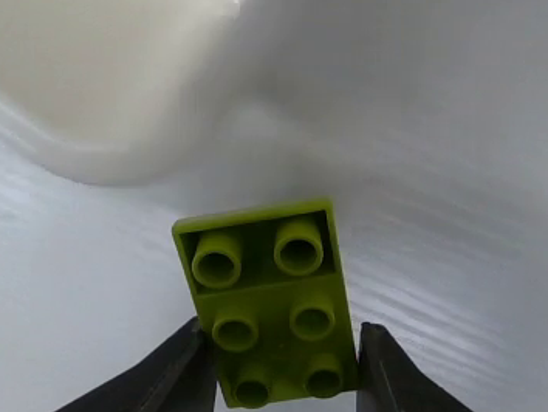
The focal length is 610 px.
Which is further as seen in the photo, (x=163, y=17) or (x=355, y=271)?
(x=355, y=271)

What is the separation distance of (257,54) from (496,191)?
0.253ft

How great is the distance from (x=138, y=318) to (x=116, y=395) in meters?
0.095

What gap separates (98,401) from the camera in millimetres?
92

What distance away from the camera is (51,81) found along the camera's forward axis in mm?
162

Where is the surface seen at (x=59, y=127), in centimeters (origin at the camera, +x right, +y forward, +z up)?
(-5.7, 16.6, 2.0)

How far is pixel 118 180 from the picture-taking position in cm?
17.2

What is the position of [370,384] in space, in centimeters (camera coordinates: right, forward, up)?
(1.8, 10.8, -3.3)

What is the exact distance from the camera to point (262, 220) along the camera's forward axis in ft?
0.428

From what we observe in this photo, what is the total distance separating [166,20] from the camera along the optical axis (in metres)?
0.157

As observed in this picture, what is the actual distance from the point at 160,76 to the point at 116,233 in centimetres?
4.7

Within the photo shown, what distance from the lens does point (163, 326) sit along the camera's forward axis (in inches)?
7.43

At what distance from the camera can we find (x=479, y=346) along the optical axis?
192mm

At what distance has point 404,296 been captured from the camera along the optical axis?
0.609 feet

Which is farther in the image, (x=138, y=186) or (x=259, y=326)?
(x=138, y=186)

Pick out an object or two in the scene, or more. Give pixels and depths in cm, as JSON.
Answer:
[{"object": "lime green brick", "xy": [267, 296], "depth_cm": 13.3}]

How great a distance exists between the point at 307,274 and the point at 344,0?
7.1 centimetres

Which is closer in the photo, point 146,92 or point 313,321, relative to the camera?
point 313,321
